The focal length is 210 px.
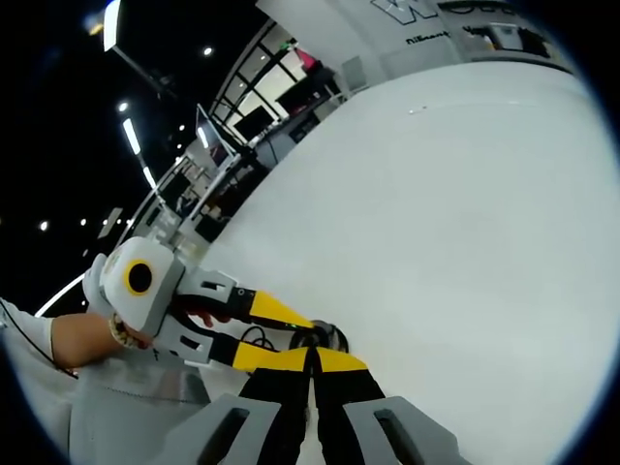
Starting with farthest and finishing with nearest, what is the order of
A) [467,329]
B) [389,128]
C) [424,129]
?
[389,128], [424,129], [467,329]

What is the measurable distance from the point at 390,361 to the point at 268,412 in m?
0.09

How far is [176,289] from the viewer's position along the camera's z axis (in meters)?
0.15

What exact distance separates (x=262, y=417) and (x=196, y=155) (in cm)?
598.7

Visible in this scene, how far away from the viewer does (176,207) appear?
10.412 feet

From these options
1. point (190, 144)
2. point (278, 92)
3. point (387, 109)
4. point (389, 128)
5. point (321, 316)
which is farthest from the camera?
point (190, 144)

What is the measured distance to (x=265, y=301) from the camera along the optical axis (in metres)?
0.14

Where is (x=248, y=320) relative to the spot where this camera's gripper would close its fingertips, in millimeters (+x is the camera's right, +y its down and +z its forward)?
(-54, -4, 23)

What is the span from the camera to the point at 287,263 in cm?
24.9

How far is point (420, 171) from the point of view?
0.654ft

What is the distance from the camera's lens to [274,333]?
186 millimetres

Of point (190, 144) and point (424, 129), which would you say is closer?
point (424, 129)

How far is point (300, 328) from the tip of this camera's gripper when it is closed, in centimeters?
1.7

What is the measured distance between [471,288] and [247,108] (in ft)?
15.99

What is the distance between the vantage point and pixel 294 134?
6.320 feet

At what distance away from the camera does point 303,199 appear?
0.34m

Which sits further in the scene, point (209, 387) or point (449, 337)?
point (209, 387)

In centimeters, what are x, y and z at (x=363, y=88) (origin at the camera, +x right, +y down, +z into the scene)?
(51.5, -159.5, 156.7)

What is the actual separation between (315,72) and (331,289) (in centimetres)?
252.6

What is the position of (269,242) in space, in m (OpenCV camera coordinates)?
(-0.066, -0.006, 0.312)

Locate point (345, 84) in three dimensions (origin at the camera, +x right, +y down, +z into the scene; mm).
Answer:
(365, -1811, 1743)

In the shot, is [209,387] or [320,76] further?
[320,76]

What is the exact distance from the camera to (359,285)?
0.540ft

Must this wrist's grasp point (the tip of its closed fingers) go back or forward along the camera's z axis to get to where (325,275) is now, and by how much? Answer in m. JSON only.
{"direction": "forward", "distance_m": 0.070}

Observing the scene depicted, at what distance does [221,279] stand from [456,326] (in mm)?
178

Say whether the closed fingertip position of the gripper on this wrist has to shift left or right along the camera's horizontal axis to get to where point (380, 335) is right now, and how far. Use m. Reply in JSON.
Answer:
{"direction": "right", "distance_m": 0.042}

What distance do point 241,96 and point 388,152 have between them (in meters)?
4.59
